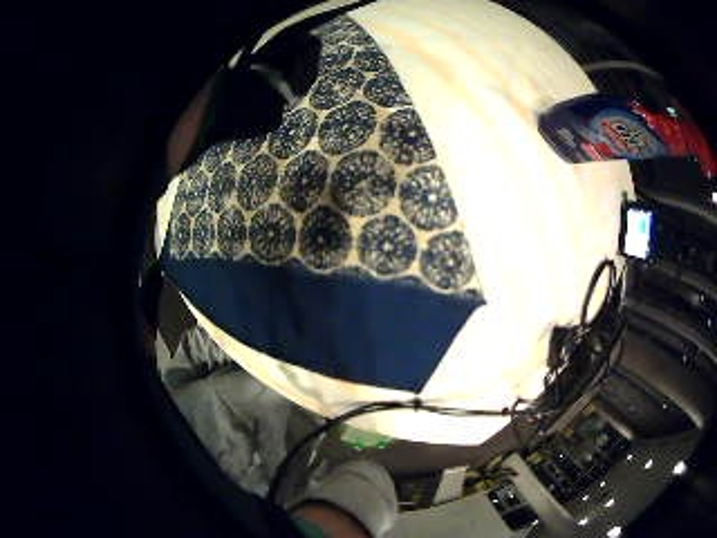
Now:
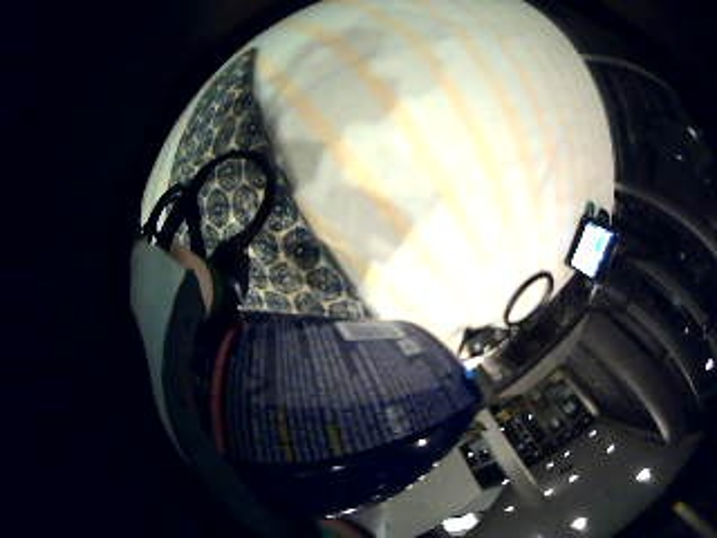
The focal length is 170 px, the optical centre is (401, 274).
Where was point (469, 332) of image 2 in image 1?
[556, 330]
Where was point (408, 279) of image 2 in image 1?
[523, 236]
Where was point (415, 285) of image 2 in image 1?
[528, 249]
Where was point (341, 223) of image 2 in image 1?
[460, 140]
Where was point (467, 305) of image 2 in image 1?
[562, 293]
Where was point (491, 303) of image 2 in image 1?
[577, 294]
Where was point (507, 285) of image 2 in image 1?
[588, 272]
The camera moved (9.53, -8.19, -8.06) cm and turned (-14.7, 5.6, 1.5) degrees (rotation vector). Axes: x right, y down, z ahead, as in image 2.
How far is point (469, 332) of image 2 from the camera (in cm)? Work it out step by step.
Same point in image 1: (556, 330)
Lens distortion: too large to triangulate
Depth ≈ 31.7 cm
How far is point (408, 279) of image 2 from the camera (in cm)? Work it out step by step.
Same point in image 1: (523, 236)
Lens distortion: too large to triangulate
Depth ≈ 21.8 cm
